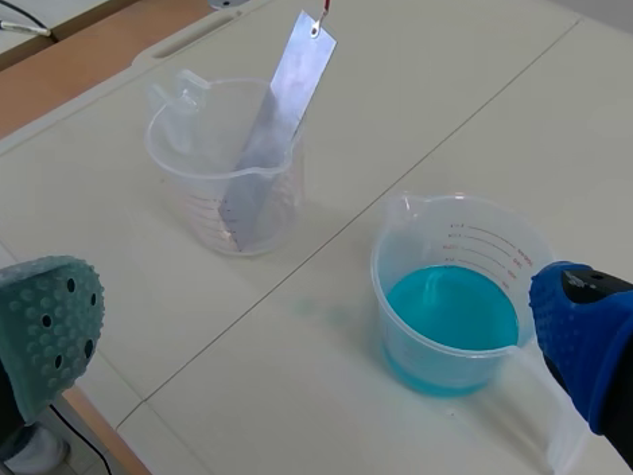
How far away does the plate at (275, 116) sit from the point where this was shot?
330 mm

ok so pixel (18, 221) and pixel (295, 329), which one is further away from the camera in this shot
Pixel (18, 221)

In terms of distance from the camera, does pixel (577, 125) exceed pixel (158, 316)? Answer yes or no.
Yes

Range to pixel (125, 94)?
474 mm

